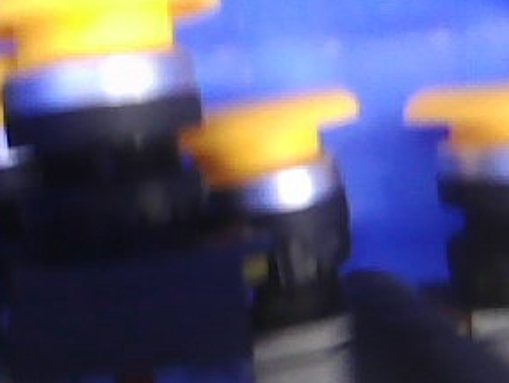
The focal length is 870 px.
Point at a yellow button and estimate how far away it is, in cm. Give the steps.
Location: (244, 141)
Opposite edges: (263, 101), (284, 167)
Apparent size = √((284 − 263)² + (167 − 101)²) = 69 px
Actual size ≈ 1.2 cm
Distance from the camera = focal length × actual size ÷ apparent size = 870 × 1.2 ÷ 69 = 15.1 cm
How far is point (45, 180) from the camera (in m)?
0.128
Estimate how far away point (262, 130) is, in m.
0.145
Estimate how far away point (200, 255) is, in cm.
11.9
